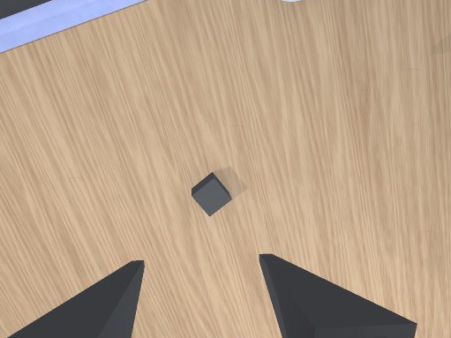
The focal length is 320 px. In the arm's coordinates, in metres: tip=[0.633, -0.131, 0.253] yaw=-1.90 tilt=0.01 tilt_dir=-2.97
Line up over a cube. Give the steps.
Cube: at (211, 194)
Spot straight below the gripper: (194, 156)
Gap right in the image ≈ 0.020 m
Gap up in the image ≈ -0.046 m
Image right, in the arm's axes = (cos(yaw), sin(yaw)) = (cos(-1.90), sin(-1.90)) = (-0.323, -0.946)
Image up, in the arm's axes = (-sin(yaw), cos(yaw)) = (0.946, -0.323)
Move = gap right × image right + gap up × image up = 0.020 × (-0.323, -0.946) + (-0.046) × (0.946, -0.323) = (-0.050, -0.004) m
Target = tip + move = (0.633, -0.131) + (-0.050, -0.004) = (0.583, -0.135) m
Length of the move = √((-0.050)² + (-0.004)²) = 0.050 m
Already lined up (within 0.02 m)? 0.050 ≥ 0.02, so no
